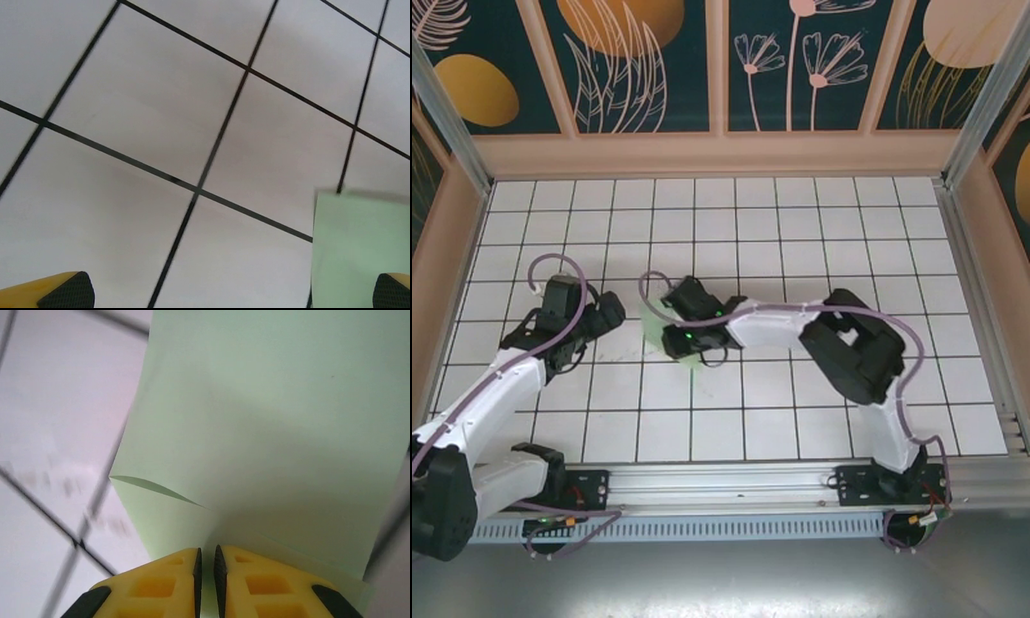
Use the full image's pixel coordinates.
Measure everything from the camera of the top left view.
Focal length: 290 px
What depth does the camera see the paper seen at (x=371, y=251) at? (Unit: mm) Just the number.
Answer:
220
